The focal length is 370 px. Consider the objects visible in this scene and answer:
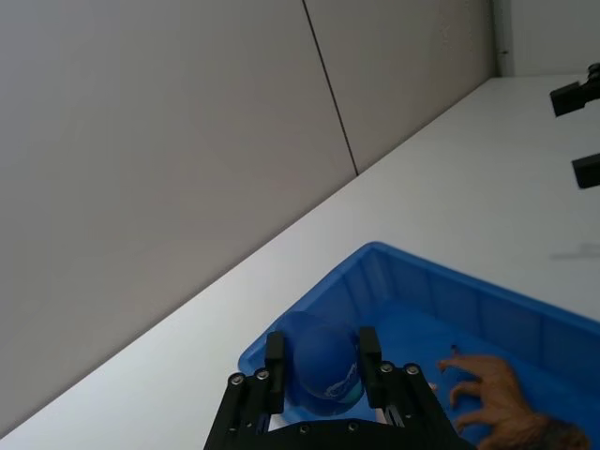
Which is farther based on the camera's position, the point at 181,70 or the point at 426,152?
the point at 426,152

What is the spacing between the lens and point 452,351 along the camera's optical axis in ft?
1.050

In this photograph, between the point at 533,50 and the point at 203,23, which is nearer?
the point at 203,23

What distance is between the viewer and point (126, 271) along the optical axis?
46.7cm

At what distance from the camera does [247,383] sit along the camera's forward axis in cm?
15.0

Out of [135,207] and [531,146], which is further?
[531,146]

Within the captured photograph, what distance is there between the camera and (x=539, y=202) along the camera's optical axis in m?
0.435

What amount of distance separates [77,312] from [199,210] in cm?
19.2

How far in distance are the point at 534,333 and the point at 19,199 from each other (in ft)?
1.613

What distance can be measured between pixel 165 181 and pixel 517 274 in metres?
0.414

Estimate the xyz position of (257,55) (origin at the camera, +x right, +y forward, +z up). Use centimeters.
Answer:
(-6.0, 49.6, 22.0)

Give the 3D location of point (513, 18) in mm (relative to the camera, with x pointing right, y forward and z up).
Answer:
(412, 712, 391)

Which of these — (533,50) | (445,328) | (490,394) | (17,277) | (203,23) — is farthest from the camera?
(533,50)

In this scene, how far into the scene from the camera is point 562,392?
265 millimetres

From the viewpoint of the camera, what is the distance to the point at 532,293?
0.340m

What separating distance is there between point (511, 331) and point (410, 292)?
9.7 centimetres

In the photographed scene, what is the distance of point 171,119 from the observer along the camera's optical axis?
1.485 feet

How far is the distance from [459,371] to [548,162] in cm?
34.1

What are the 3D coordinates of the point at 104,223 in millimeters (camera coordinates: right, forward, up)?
(-235, 438, -5)

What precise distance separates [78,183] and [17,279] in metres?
0.124

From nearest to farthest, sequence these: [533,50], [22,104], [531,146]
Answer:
[22,104] → [531,146] → [533,50]

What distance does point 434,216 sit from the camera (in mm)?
484

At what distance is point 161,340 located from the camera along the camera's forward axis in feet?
1.539
